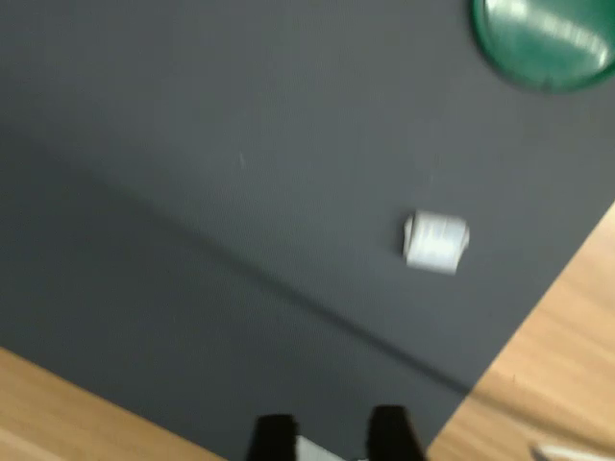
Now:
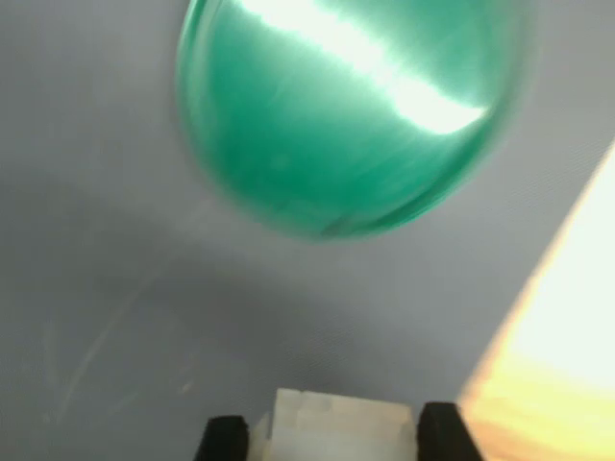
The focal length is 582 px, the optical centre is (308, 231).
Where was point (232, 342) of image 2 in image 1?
[460, 155]
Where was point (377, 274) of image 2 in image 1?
[563, 118]
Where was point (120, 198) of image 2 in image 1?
[413, 45]
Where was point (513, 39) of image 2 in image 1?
out of view
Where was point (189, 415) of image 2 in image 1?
[422, 203]
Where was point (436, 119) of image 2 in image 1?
out of view
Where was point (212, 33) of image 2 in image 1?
out of view
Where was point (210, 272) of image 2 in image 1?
[457, 103]
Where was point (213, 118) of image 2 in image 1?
out of view
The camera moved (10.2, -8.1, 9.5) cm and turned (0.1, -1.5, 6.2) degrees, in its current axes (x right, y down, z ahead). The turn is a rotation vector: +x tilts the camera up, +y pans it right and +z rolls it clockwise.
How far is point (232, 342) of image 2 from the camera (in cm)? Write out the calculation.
Same point in image 1: (460, 155)
Lens distortion: small
With the camera's turn undone = (460, 155) rotated by (-0.1, 1.5, -6.2) degrees = (467, 139)
Parallax in x = 467 − 232 = 235 px
Pixels from centre = 467 − 308 = 159 px
Depth = (focal length × move right − pixels from centre × move ahead) ÷ parallax = (582 × 10.2 − 159 × 9.5) ÷ 235 = (5936.4 − 1510.5) ÷ 235 = 4425.9 ÷ 235 = 18.8 cm
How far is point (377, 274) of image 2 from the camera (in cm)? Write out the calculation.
Same point in image 1: (563, 118)
Lens distortion: small
With the camera's turn undone = (563, 118) rotated by (-0.1, 1.5, -6.2) degrees = (567, 90)
Parallax in x = 567 − 377 = 190 px
Pixels from centre = 567 − 308 = 259 px
Depth = (focal length × move right − pixels from centre × move ahead) ÷ parallax = (582 × 10.2 − 259 × 9.5) ÷ 190 = (5936.4 − 2460.5) ÷ 190 = 3475.9 ÷ 190 = 18.3 cm
